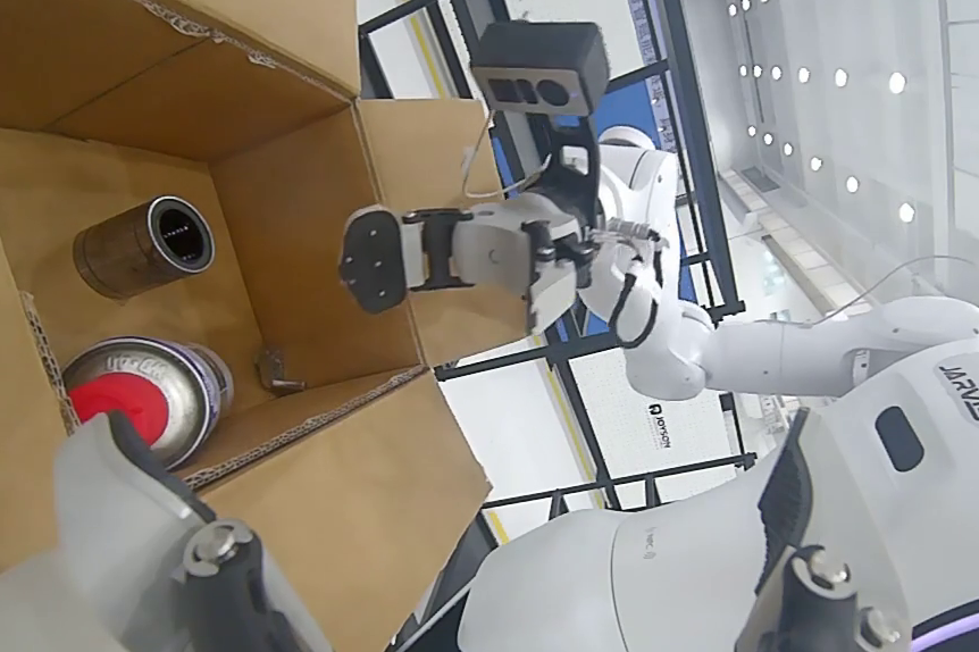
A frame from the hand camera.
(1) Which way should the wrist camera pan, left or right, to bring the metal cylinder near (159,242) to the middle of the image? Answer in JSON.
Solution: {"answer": "left"}
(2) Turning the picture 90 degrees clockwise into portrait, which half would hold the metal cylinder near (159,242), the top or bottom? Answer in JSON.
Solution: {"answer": "top"}
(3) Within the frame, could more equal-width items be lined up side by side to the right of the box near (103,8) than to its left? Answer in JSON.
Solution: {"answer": "yes"}
